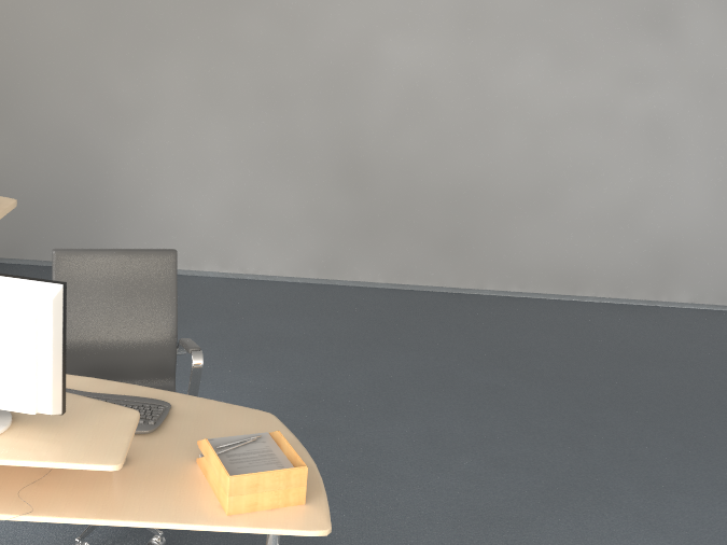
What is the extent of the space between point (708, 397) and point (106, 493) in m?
4.07

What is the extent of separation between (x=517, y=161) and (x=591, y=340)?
4.68ft

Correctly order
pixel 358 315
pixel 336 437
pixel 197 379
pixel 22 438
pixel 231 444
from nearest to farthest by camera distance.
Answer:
pixel 22 438 < pixel 231 444 < pixel 197 379 < pixel 336 437 < pixel 358 315

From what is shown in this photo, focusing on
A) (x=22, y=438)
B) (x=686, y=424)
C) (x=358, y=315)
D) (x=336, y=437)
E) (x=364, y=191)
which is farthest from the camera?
(x=364, y=191)

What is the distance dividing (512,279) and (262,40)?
2.54 m

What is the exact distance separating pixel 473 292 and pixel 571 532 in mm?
3274

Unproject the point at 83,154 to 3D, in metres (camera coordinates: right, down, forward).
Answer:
(-2.00, -0.84, 6.72)

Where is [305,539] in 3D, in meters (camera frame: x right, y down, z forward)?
(-0.23, 1.06, 3.81)

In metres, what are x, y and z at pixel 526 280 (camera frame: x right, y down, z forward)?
(1.22, 0.06, 7.22)

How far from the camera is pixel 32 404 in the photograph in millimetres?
2526

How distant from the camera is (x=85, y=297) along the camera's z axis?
369cm

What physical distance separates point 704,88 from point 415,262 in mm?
2403

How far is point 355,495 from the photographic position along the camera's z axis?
4170 mm

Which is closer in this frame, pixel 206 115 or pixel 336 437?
pixel 336 437

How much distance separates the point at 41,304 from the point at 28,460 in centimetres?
40

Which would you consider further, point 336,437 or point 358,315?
point 358,315

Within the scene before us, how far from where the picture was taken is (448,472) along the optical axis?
14.6ft

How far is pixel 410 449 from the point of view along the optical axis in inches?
183

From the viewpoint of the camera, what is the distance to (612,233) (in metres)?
7.16

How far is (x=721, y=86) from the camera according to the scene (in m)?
6.90

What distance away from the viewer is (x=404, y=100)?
677 cm

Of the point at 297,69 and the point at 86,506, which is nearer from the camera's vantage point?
the point at 86,506

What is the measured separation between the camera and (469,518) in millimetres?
4085
